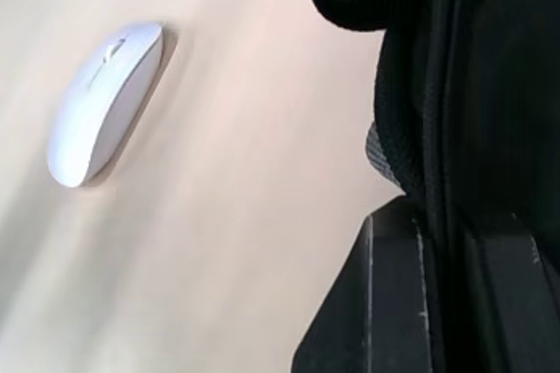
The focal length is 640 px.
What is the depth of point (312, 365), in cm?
6.4
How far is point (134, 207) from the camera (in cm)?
31.2
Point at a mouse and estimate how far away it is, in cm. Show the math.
Position in the image: (104, 102)
Edges: (62, 185), (143, 23)
Span in the image = √((143 - 62)² + (185 - 23)²) = 181 px
True span ≈ 10.3 cm
Depth = focal length · true span / span in the image = 640 · 10.3 / 181 = 36.4 cm
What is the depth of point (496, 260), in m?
0.07
